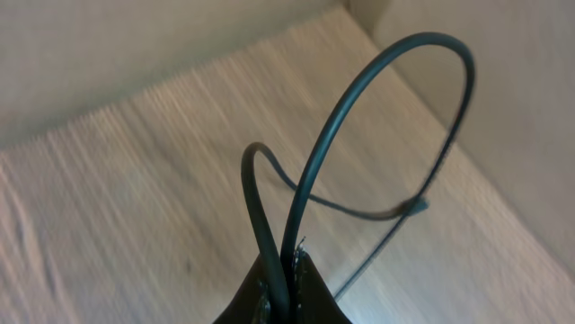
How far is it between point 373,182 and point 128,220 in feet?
0.741

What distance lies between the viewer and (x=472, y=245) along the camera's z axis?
28.5 cm

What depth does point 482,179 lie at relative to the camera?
312mm

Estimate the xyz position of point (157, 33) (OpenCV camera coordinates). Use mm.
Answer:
(-116, -114, 257)

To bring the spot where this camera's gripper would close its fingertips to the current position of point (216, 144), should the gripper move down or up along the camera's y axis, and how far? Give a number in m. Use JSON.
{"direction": "up", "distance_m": 0.051}

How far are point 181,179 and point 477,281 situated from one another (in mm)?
292

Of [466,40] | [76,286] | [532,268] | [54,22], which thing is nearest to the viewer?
[54,22]

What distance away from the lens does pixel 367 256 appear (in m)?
0.265

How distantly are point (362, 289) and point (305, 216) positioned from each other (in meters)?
0.079

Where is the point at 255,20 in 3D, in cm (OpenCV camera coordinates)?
(-3.6, -15.4, 31.5)

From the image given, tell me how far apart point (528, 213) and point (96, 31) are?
1.387 feet

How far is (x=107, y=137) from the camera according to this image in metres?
0.263

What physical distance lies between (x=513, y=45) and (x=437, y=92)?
0.271 ft

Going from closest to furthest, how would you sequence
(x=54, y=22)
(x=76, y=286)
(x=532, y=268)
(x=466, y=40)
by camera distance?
(x=54, y=22), (x=76, y=286), (x=466, y=40), (x=532, y=268)

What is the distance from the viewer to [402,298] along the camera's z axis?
256 mm

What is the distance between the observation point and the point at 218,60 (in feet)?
1.017

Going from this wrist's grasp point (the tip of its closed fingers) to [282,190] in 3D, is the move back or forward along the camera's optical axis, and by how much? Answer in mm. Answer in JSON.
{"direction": "forward", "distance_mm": 178}

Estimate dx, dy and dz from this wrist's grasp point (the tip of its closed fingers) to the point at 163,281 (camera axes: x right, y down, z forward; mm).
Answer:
(-99, 61, 137)

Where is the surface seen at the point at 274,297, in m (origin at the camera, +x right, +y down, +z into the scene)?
(-0.003, 0.031, 0.068)

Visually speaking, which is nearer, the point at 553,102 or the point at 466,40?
the point at 553,102

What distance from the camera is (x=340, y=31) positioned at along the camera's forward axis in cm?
35.2

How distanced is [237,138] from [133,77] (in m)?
0.114

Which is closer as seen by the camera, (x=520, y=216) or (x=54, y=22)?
(x=54, y=22)

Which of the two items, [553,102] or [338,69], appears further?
[338,69]

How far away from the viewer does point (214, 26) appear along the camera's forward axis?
28.9 cm

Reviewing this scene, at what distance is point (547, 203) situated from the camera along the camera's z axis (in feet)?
0.888

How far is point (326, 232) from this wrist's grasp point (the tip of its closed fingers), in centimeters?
17.7
